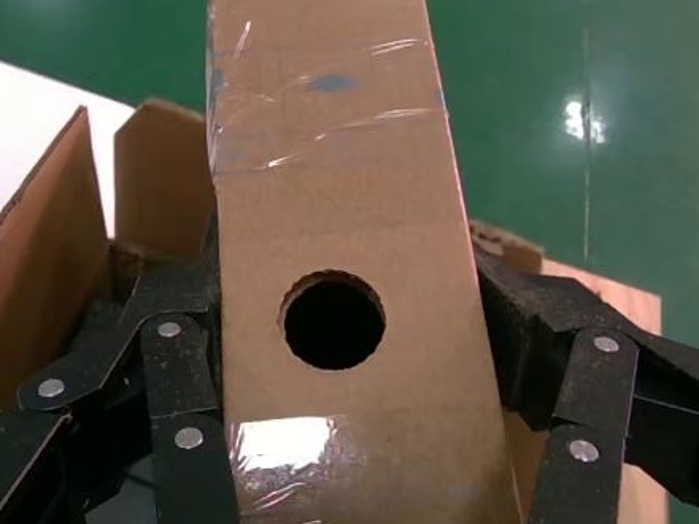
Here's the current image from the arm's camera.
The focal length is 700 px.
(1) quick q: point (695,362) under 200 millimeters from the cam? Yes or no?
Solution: Yes
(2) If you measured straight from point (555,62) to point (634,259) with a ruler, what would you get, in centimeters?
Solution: 20 centimeters
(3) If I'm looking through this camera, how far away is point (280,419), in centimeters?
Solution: 12 centimeters
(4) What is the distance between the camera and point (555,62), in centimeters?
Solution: 66 centimeters
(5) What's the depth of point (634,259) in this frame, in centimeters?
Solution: 58 centimeters
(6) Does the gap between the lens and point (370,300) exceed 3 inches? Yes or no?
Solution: Yes
